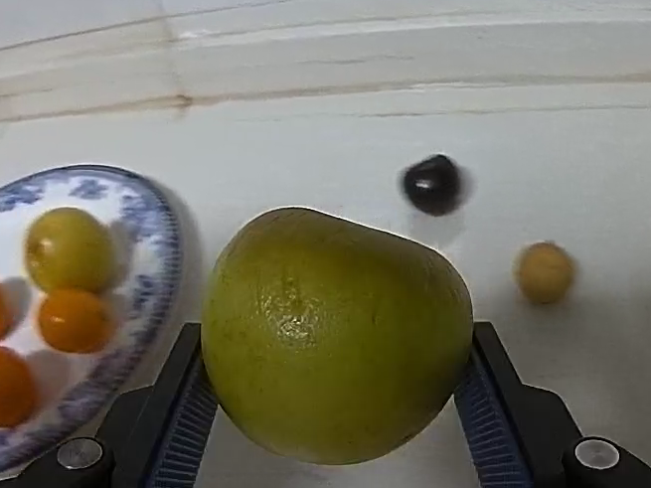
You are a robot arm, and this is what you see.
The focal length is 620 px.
how wide is the large green fruit located at (335, 329), more than 19 millimeters? Write 1 for yes and 0 for no.

1

Figure out whether the yellow fruit located at (65, 244) or the large green fruit located at (335, 329) is nearer the camera.

Looks like the large green fruit.

